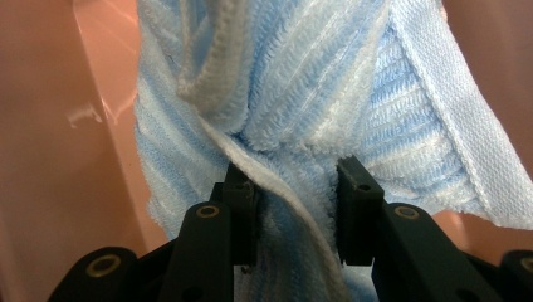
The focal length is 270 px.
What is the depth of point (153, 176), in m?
0.107
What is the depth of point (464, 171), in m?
0.090
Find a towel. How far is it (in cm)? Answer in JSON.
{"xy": [296, 113], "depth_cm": 8.5}
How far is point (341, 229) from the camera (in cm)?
8.1
